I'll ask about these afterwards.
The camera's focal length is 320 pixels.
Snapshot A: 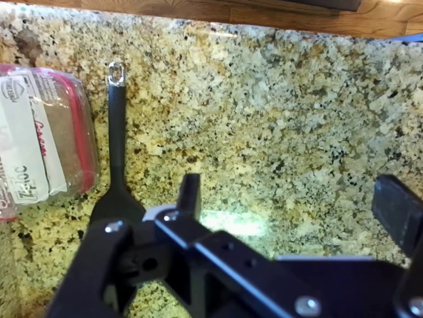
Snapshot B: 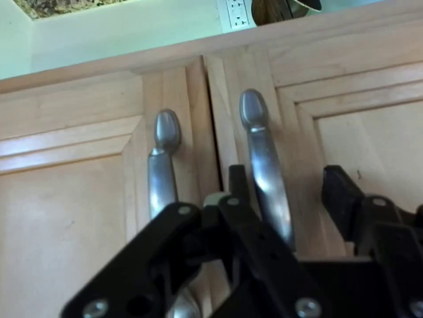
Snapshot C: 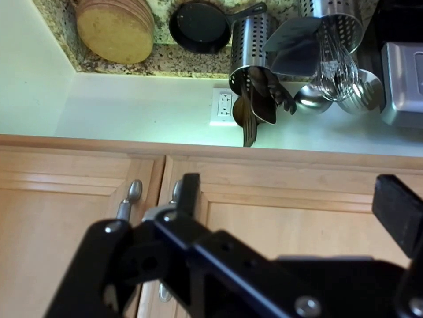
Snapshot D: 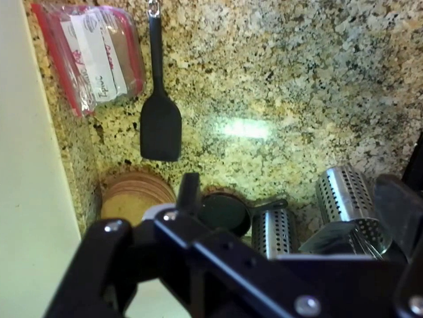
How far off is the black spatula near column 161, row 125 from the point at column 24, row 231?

I'd say 33.3 cm.

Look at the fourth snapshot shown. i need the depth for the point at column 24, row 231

I'd estimate 61.7 cm.

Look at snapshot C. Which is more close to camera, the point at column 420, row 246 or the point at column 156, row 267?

The point at column 420, row 246 is closer to the camera.

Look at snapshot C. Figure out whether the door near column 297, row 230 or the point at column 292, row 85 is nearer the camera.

The door near column 297, row 230, I think.

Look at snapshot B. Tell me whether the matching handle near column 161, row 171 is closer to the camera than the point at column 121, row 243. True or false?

true

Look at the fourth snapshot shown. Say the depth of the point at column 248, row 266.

Roughly 8.4 cm from the viewpoint.

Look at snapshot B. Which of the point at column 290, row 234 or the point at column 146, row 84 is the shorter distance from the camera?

The point at column 290, row 234 sits closer.

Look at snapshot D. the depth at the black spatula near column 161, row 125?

73.7 cm, roughly.

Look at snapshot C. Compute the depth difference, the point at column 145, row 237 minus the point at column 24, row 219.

I'd say -27.1 cm.

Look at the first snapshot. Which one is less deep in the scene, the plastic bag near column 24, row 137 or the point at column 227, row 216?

The plastic bag near column 24, row 137 is in front.

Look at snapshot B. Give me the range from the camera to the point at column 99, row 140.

Estimated at 20.2 cm.

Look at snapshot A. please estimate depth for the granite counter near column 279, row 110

Roughly 43.8 cm from the viewpoint.

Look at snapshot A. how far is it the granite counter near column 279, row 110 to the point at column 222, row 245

approx 36.9 cm

